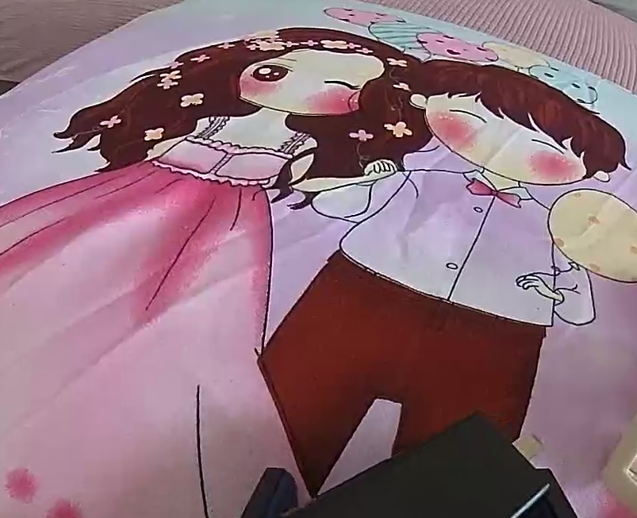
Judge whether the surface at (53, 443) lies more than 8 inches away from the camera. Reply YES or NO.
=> NO
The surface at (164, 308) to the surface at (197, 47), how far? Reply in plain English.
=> Close to 8.6 inches.
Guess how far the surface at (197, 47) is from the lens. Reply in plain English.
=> 11.7 inches.
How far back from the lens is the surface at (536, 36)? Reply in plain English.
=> Its depth is about 17.5 inches.
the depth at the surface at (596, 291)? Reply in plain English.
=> 6.9 inches from the camera.
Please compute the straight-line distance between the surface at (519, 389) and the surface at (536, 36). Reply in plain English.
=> Just about 17.6 inches.
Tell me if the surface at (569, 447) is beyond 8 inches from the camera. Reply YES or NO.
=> NO
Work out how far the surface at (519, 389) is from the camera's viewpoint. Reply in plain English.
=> The camera is 5.5 inches from the surface at (519, 389).
